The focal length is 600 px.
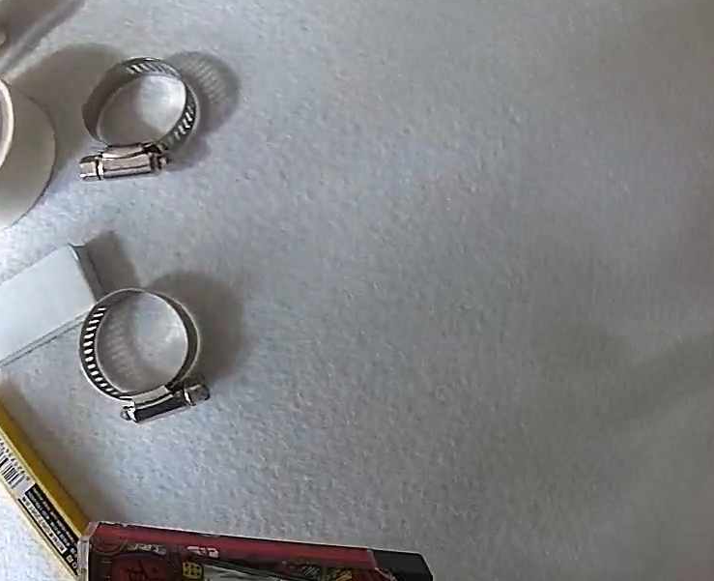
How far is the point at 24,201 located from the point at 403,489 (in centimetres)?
16.6

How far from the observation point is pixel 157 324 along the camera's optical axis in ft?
0.624

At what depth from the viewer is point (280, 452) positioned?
19.2 centimetres

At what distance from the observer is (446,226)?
199 millimetres

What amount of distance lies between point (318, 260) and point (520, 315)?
0.070 meters

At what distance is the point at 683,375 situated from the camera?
20.2 cm

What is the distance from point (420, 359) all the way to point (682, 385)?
0.104 m

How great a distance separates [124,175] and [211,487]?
0.113 metres

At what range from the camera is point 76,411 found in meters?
0.190

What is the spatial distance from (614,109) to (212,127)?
0.477ft

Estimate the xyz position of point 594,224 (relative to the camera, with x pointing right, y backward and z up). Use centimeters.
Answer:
(8.5, -20.2, 2.7)

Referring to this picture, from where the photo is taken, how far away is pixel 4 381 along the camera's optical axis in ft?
0.619

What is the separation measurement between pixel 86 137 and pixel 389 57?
110 mm

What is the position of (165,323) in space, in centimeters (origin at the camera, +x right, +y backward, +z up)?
(-6.3, -19.0, -1.0)

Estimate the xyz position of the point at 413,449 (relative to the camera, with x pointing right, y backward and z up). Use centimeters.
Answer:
(1.9, -19.5, -5.2)

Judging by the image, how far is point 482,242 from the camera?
7.85 inches

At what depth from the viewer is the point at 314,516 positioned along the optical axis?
0.192 meters

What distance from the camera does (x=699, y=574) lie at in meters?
0.199
